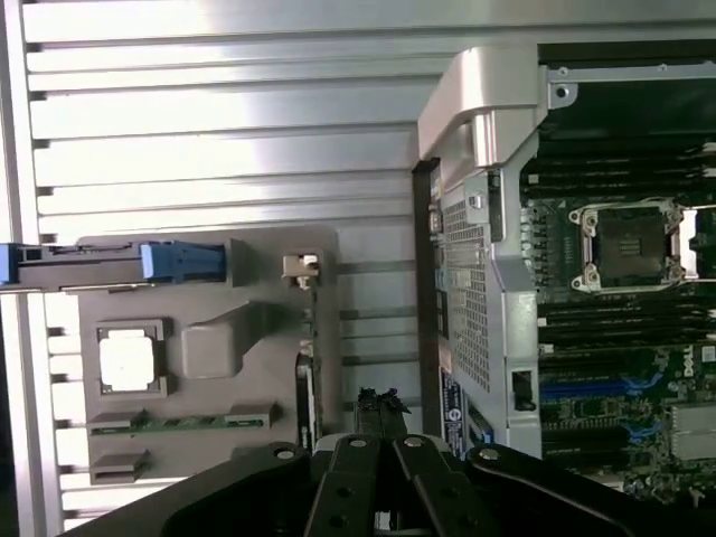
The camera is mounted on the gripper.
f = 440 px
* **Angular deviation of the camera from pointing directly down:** 1 deg
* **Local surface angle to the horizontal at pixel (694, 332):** 1 deg
